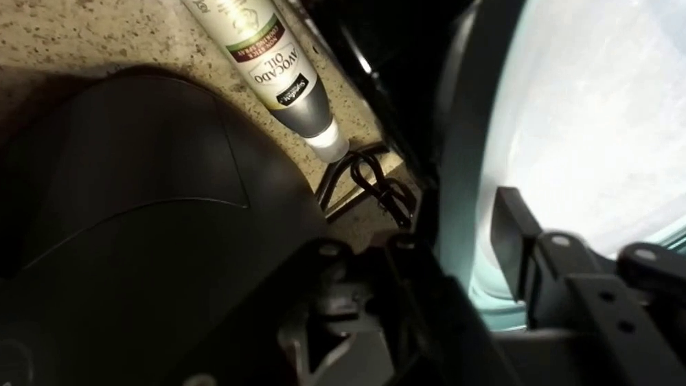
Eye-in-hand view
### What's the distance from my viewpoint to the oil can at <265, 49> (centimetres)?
around 36.1 centimetres

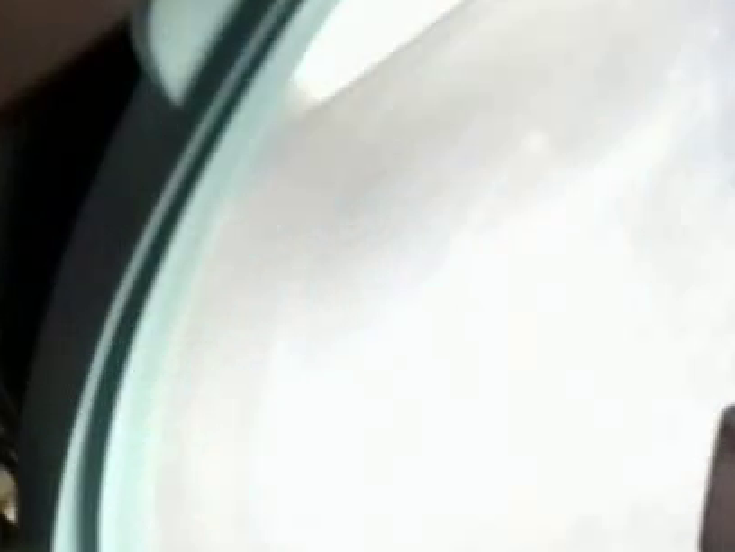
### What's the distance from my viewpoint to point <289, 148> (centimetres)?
around 16.3 centimetres

